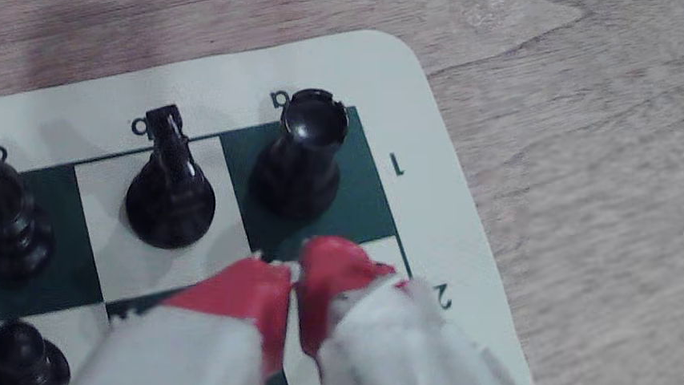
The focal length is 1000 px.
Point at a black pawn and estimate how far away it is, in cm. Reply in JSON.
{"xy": [25, 366], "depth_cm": 19.9}
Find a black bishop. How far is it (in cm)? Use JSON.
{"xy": [6, 216], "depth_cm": 21.2}
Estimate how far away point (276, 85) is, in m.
0.27
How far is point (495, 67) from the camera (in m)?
0.28
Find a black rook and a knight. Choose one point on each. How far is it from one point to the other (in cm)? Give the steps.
Black rook: at (303, 156), depth ~ 22.9 cm
Knight: at (168, 185), depth ~ 22.9 cm
Gap in the image plane ~ 3.2 cm
Depth gap = 22.9 - 22.9 = 0.0 cm
Straight-line distance = sqrt(gap in the image plane**2 + depth gap**2) = sqrt(3.2**2 + 0.0**2) = 3.2 cm
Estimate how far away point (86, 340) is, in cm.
22.8
